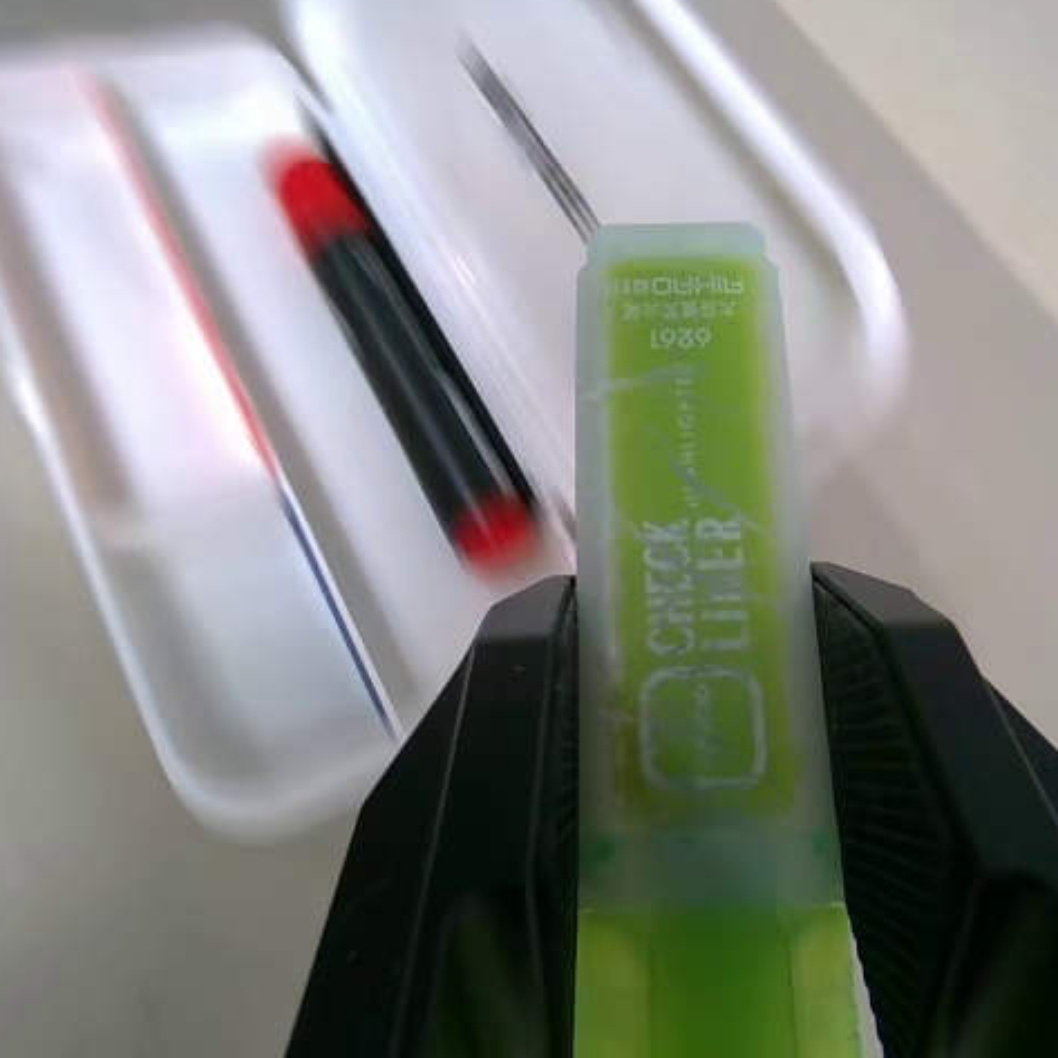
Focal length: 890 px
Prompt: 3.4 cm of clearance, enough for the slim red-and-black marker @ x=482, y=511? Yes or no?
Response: yes

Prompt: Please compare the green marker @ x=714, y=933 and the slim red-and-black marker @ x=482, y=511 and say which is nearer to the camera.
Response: green marker

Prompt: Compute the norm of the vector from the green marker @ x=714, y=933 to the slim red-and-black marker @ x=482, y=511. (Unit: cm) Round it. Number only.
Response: 12

